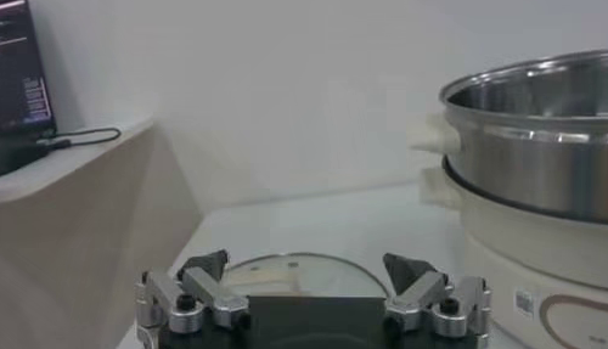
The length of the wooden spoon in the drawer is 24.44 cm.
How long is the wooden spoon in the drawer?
The wooden spoon in the drawer is 24.44 cm long.
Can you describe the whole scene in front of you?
Your two gripper fingers are spread apart at the bottom of the view, with a round transparent lid lying on a white surface just beyond them. A cream-coloured electric pot with a metal section stacked on top stands on the right. On the left, a dark screen with a black cable sits on a white ledge, and a plain pale wall fills the background.
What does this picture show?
It shows your open gripper in front of a round, clear lid on a white table, with a stacked cream and metal pot to the right and part of a dark screen to the left.
I'd like the distance from the camera to the cover seen at [290, 270]. I need it in inches. No need to be exact.
22 inches
Say the depth of point [535, 15]. I need it in inches. No need to be exact.
25 inches
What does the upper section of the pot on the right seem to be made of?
It seems to be made of shiny metal, likely stainless steel.
